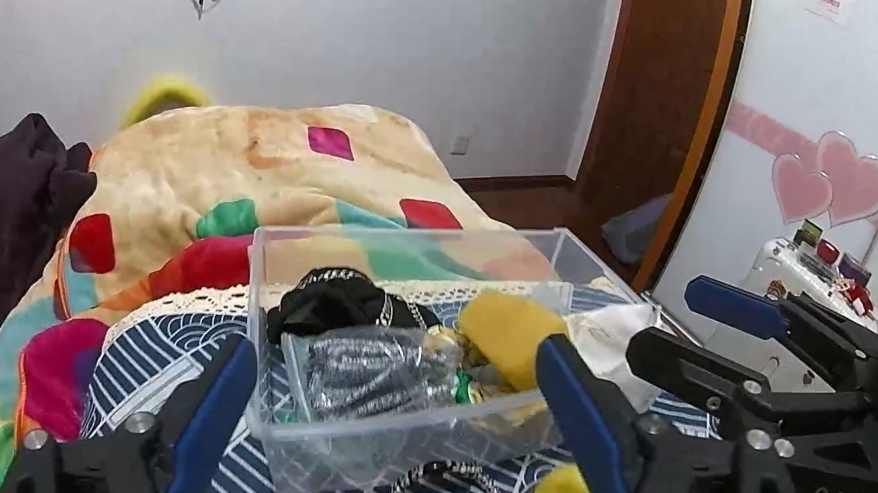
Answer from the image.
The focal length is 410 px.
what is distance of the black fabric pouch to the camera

22.2 centimetres, roughly.

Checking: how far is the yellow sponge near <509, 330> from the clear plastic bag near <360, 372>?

7.6 centimetres

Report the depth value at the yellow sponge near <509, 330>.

The depth is 19.5 centimetres.

